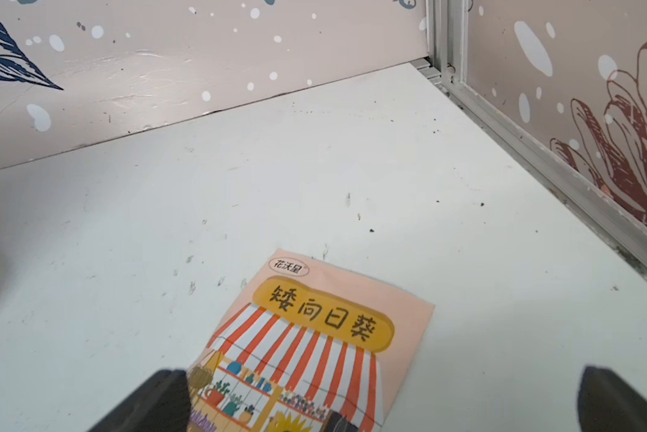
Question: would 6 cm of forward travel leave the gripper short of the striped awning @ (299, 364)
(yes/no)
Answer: Yes.

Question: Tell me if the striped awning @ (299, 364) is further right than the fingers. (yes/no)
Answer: No.

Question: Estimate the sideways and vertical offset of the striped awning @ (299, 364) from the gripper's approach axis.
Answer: 4.2 cm left, 10.1 cm down.

